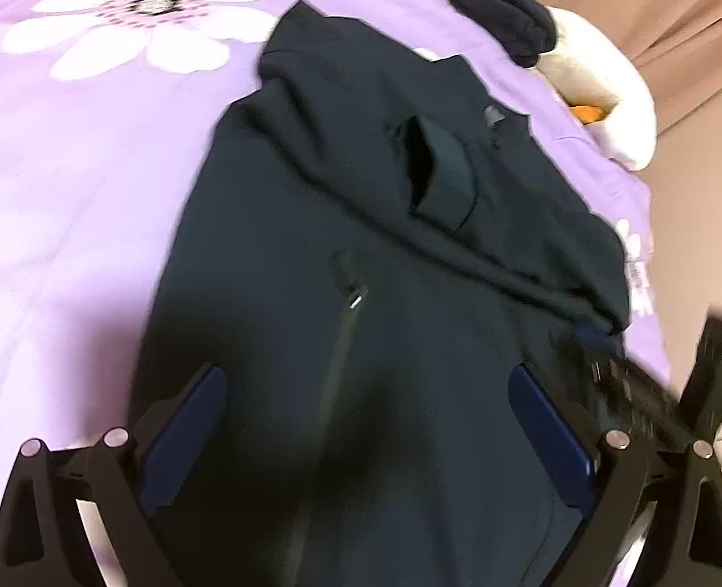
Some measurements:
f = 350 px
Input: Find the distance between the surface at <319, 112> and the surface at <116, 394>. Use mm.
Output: Close to 190 mm.
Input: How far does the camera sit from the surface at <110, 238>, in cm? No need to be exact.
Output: Roughly 13 cm.
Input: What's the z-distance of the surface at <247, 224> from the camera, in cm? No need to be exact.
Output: Depth: 17 cm.
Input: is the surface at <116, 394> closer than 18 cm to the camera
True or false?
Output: True.
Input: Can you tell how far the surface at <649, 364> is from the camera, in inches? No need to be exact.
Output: Approximately 18 in.
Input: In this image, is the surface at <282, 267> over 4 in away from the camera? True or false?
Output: True.
